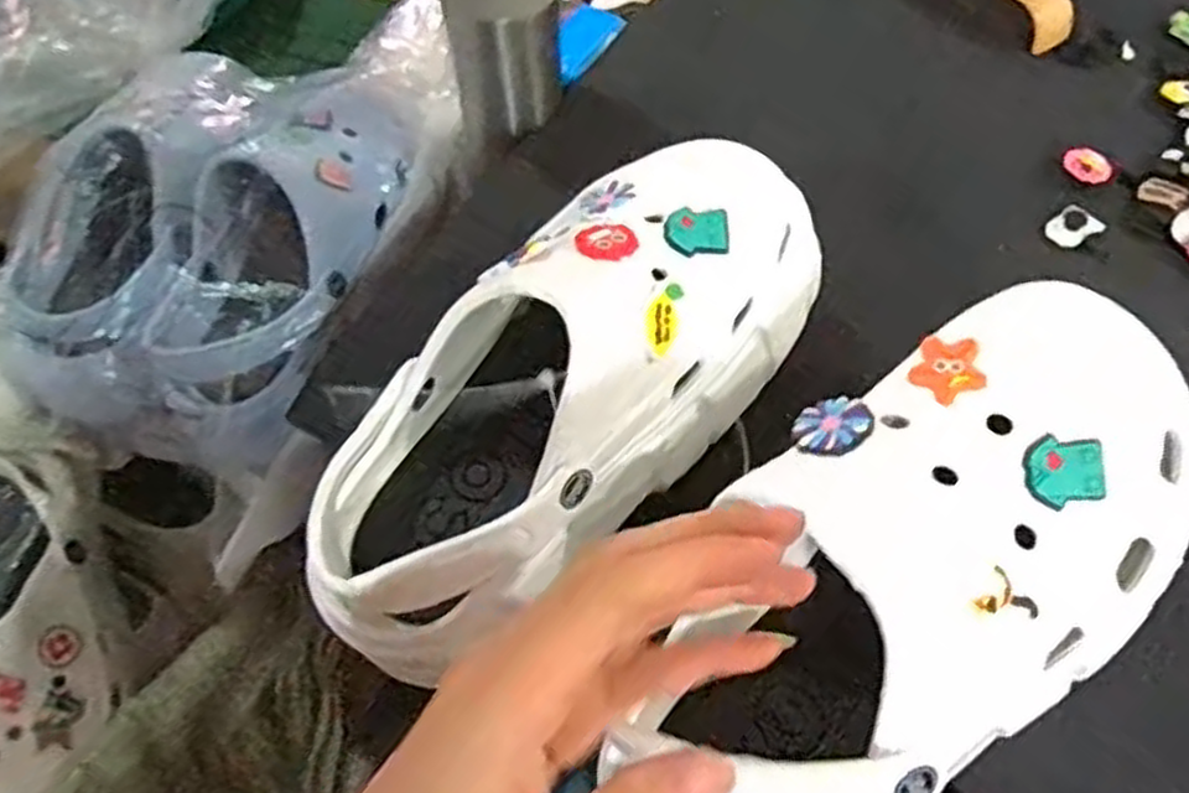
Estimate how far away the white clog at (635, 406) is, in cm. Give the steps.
Opposite edges: (329, 629), (785, 173)
Physical span ≈ 24.8 cm
Apparent span = √((785 − 329)² + (629 − 173)²) = 645 px
Focal length ≈ 920 px
Distance = focal length × physical span ÷ apparent span = 920 × 24.8 ÷ 645 = 35.4 cm
